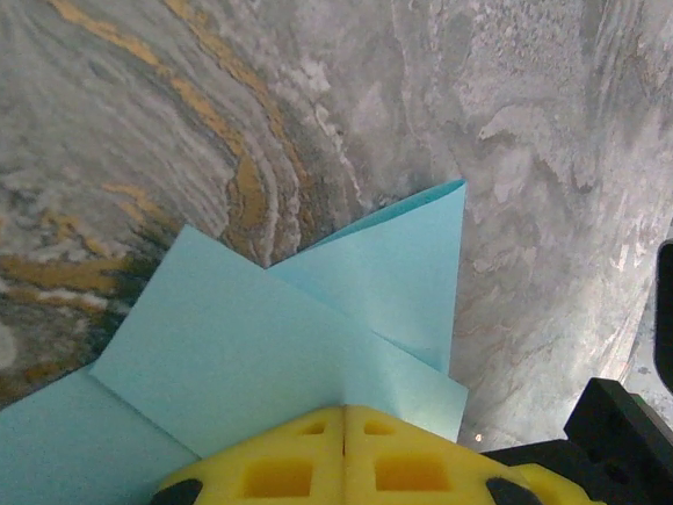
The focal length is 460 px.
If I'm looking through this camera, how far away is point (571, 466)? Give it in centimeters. 11.4cm
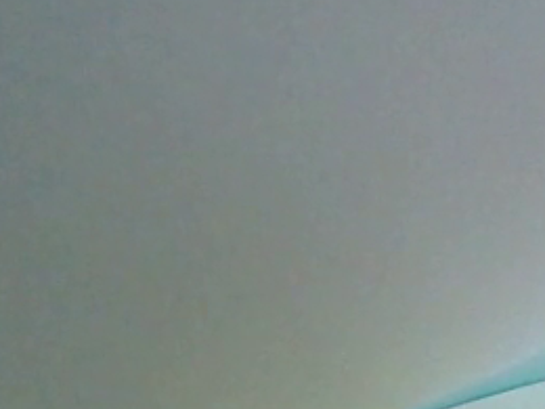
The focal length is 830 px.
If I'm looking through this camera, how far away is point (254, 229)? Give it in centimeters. 6.2cm
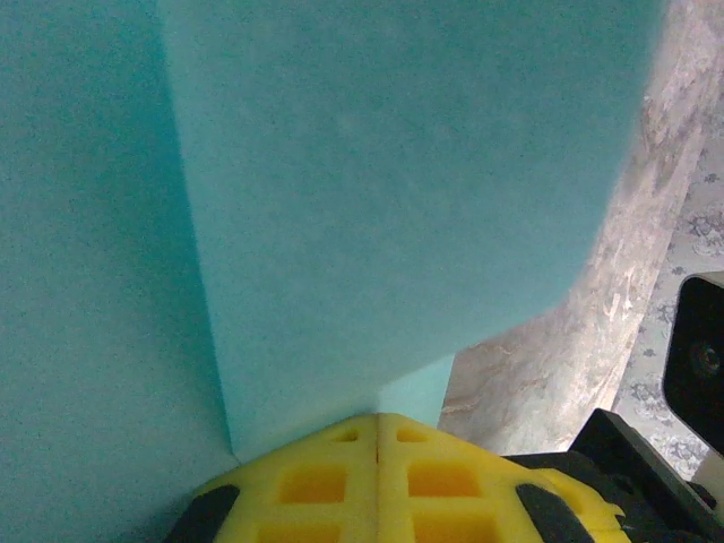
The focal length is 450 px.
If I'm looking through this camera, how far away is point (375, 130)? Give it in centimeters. 6.3cm
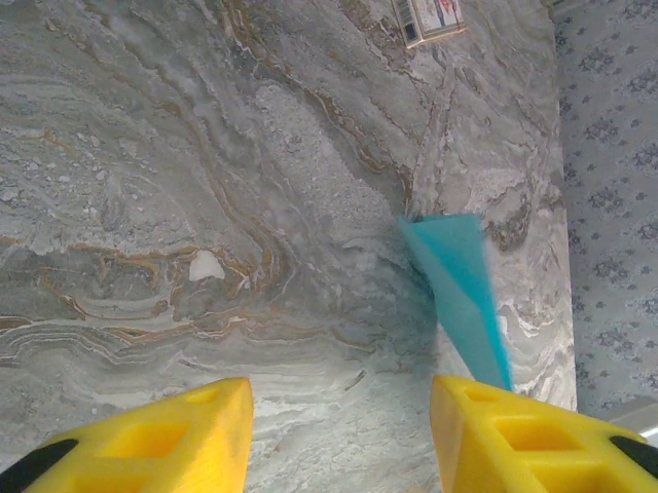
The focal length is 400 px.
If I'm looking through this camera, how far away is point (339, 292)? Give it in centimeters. 30.3cm
